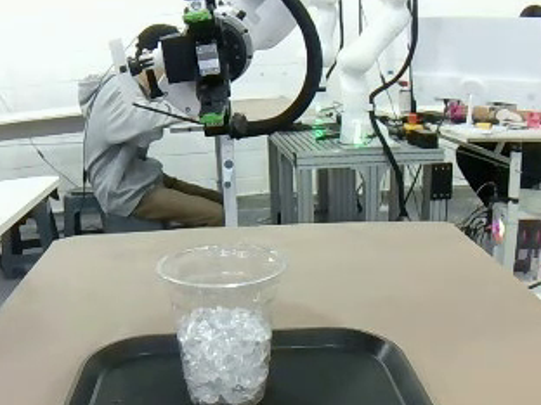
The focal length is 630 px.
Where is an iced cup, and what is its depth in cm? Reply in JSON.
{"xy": [221, 289], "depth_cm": 40.3}
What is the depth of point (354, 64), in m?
2.190
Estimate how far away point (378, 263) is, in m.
0.724
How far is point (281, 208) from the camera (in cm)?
276.9
